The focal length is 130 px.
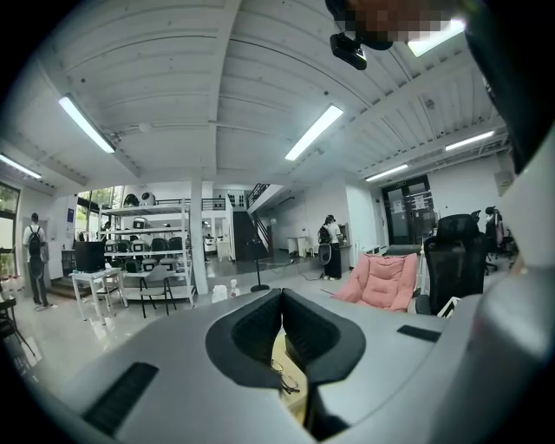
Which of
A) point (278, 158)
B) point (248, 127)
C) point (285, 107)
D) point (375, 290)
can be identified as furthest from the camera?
point (278, 158)

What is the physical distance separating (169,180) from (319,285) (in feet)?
13.879

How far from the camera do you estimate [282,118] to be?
168.7 cm

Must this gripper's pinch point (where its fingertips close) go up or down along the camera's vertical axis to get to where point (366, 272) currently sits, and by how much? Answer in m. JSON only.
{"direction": "down", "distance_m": 0.508}

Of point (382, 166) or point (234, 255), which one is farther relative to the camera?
point (234, 255)

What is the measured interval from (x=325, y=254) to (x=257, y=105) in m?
3.260

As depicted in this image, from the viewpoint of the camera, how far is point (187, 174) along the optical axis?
2614 mm

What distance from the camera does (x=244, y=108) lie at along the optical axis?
144.7 cm

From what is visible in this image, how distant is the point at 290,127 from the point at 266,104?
23.71 inches

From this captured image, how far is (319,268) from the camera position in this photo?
13.018ft

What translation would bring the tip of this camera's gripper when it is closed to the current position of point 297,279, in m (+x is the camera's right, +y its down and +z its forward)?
(0.436, 1.440, 3.157)

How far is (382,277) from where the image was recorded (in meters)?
1.126

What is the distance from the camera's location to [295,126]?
1862mm

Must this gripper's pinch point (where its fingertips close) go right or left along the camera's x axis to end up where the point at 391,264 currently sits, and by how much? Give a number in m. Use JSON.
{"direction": "right", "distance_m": 1.151}

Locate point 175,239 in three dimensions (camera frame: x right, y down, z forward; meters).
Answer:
(-2.019, 0.327, 2.136)

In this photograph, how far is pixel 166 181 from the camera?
7.888 ft

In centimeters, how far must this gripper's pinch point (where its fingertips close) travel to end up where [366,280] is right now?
159.0

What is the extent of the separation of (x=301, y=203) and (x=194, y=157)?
12.533ft

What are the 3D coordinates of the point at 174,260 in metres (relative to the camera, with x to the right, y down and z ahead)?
(-2.083, 0.747, 2.135)

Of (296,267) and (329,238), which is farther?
(296,267)

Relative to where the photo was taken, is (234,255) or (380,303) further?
(234,255)

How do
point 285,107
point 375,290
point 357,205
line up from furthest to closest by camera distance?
1. point 357,205
2. point 285,107
3. point 375,290

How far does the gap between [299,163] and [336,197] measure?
1.547 metres

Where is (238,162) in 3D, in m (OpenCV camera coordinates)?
(-0.959, -1.410, 2.825)

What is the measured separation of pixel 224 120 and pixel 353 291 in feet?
9.233

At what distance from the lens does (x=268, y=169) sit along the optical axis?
10.855 feet

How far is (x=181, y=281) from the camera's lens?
2679 mm
